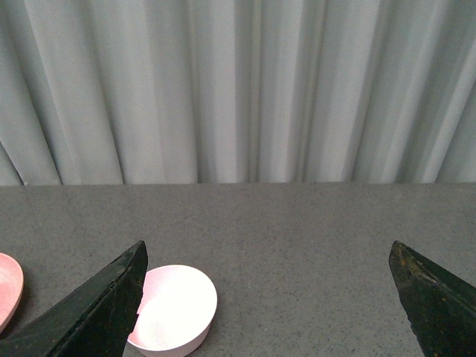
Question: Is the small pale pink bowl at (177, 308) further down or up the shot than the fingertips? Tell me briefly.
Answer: The small pale pink bowl at (177, 308) is further down in the shot.

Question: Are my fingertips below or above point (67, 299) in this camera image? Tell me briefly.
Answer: In the camera image, the fingertips are above point (67, 299).

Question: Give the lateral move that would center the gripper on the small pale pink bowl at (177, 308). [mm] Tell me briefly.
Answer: About 94 millimetres left, I think.

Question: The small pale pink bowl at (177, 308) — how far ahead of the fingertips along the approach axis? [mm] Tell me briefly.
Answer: Roughly 191 millimetres ahead of the tips.

